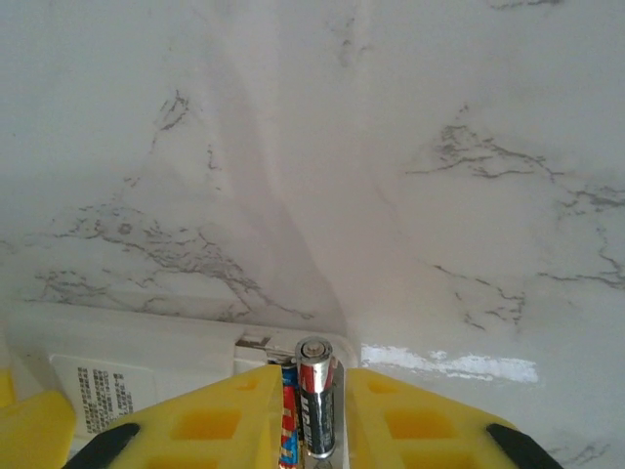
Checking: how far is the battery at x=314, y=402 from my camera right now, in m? About 0.109 meters from the camera.
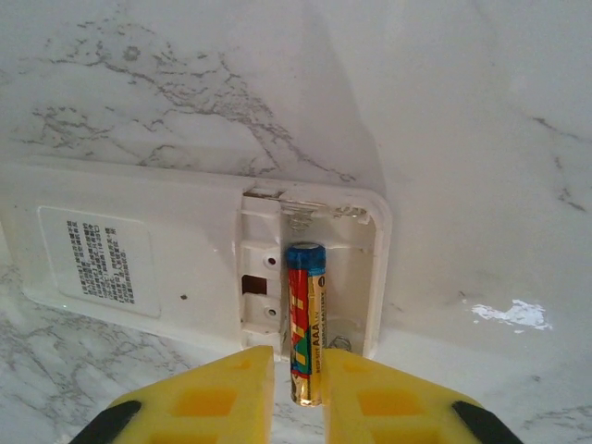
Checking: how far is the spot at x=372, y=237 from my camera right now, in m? About 0.093 meters from the camera.
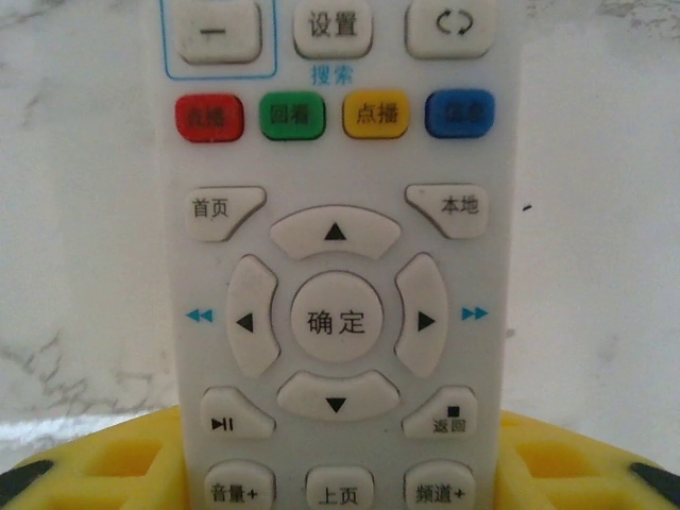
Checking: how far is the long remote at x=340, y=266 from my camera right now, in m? About 0.060 meters from the camera.
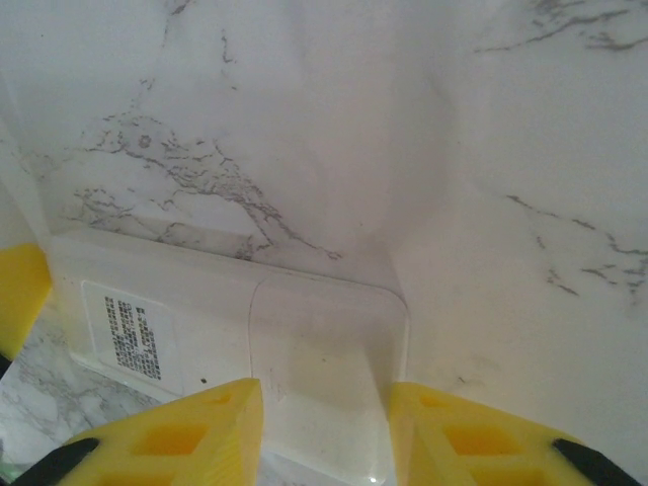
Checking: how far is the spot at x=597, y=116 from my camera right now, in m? About 0.068 meters from the camera.
